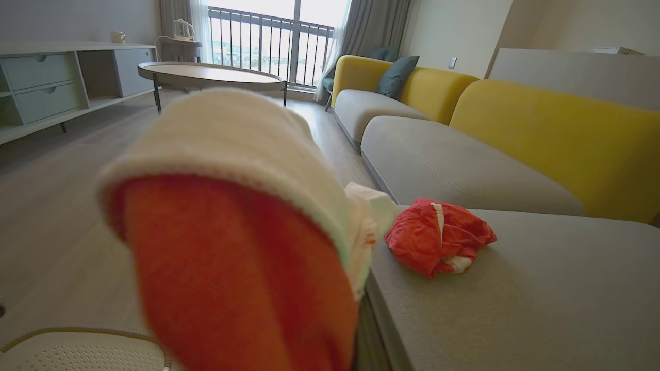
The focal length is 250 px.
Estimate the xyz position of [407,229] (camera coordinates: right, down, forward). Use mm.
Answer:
(119, 66, 385)

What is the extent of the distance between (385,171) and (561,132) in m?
0.691

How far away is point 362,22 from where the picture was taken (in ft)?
10.084

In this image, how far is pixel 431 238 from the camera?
1.176ft

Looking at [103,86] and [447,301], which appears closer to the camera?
[447,301]

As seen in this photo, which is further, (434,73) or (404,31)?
(404,31)

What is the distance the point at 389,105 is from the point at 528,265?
1663mm

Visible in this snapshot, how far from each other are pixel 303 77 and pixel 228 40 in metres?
1.043

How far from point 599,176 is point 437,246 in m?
0.878

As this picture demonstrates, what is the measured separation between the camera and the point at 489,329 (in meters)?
0.285

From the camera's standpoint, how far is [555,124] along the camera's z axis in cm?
97.7

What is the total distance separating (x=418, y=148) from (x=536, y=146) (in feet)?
1.635

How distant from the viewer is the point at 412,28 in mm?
3039

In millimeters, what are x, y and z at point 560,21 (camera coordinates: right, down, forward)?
(1506, -1066, 1573)

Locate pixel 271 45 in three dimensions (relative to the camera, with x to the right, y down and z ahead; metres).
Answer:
(-0.735, -1.822, 3.304)

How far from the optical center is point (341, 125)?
2.330 m

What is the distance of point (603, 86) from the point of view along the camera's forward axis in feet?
3.478

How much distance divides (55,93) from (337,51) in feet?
9.074

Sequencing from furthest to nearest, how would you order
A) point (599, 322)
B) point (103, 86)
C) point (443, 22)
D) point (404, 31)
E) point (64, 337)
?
point (404, 31) > point (443, 22) > point (103, 86) > point (64, 337) > point (599, 322)

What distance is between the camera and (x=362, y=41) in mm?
3178

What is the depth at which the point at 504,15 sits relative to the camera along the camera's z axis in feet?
5.542

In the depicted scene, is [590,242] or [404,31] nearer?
[590,242]

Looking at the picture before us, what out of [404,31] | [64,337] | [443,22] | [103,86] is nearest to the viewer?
[64,337]
